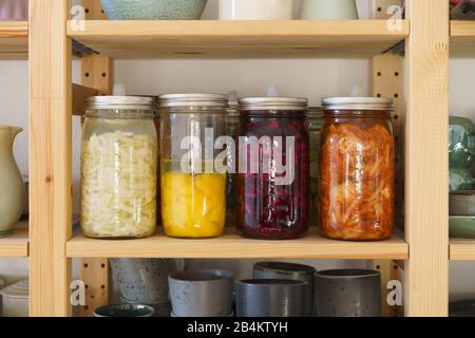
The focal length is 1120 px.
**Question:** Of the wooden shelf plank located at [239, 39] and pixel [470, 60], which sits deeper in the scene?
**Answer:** Pixel [470, 60].

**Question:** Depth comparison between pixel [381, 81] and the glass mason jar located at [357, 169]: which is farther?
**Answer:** Pixel [381, 81].

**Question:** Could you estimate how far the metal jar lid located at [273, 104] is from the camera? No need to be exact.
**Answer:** 1.4 meters.

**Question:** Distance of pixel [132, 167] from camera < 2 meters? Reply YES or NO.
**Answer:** YES.

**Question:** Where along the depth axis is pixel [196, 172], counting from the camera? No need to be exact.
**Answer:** 1.4 meters.

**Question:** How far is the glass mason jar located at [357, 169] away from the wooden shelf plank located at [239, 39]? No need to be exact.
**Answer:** 0.2 meters.

